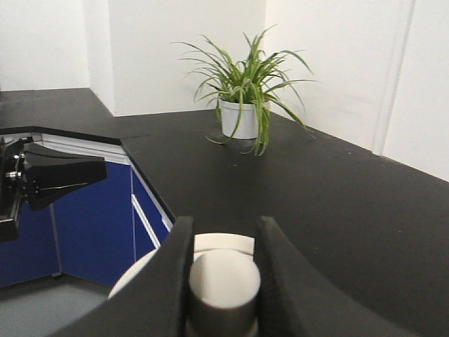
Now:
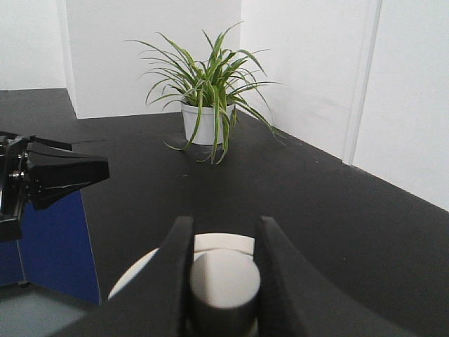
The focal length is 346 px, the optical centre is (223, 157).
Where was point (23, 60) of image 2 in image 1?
[49, 61]
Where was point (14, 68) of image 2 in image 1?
[40, 68]
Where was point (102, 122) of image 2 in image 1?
[139, 119]
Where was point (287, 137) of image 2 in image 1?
[315, 131]
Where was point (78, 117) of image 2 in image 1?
[114, 115]
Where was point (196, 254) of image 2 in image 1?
moved
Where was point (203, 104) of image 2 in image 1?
[244, 101]
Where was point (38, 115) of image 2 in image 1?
[76, 113]
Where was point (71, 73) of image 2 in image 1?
[109, 73]
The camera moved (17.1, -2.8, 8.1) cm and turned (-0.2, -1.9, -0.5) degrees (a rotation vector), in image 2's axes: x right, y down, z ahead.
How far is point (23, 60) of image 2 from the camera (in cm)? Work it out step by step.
Same point in image 1: (49, 61)
Lens distortion: small
Without the rotation = (49, 61) rotated by (0.2, 1.9, 0.5) degrees = (64, 60)
Parallax in x = 64 - 23 = 41 px
Pixels from centre = 64 - 223 = -159 px
Depth = (focal length · move right - pixels from centre · move ahead) / parallax = (346 · 17.1 - (-159) · 8.1) / 41 = (5916.6 - (-1287.9)) / 41 = 7204.5 / 41 = 175.7 cm
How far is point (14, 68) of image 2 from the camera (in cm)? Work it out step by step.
Same point in image 1: (40, 68)
Lens distortion: small
Without the rotation = (40, 68) rotated by (0.2, 1.9, 0.5) degrees = (55, 67)
Parallax in x = 55 - 14 = 41 px
Pixels from centre = 55 - 223 = -168 px
Depth = (focal length · move right - pixels from centre · move ahead) / parallax = (346 · 17.1 - (-168) · 8.1) / 41 = (5916.6 - (-1360.8)) / 41 = 7277.4 / 41 = 177.5 cm
